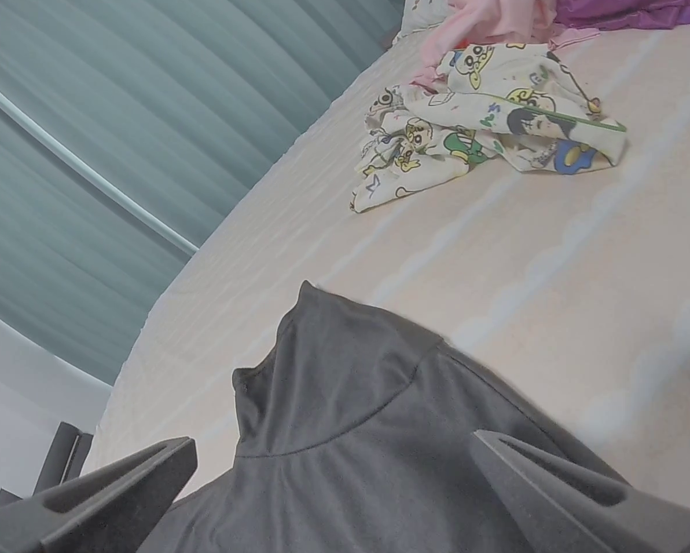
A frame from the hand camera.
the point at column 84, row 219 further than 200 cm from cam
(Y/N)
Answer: N.
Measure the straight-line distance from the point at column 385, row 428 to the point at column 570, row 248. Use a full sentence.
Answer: The vector from the point at column 385, row 428 to the point at column 570, row 248 has a length of 13.9 cm.
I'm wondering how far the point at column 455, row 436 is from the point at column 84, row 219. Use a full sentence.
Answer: Going straight from the point at column 84, row 219 to the point at column 455, row 436 covers 192.5 cm.
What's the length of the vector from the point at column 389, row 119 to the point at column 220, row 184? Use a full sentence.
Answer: Between the point at column 389, row 119 and the point at column 220, row 184, the distance is 135.1 cm.
